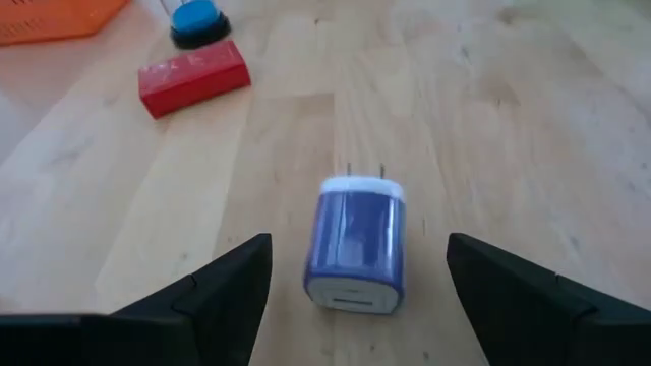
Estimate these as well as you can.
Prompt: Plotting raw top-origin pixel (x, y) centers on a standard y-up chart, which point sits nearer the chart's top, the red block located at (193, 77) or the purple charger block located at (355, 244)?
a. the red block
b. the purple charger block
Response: b

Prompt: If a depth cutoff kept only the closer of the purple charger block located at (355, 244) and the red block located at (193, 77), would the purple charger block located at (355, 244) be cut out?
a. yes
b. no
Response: b

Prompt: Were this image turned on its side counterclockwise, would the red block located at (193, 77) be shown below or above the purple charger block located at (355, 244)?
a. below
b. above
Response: a

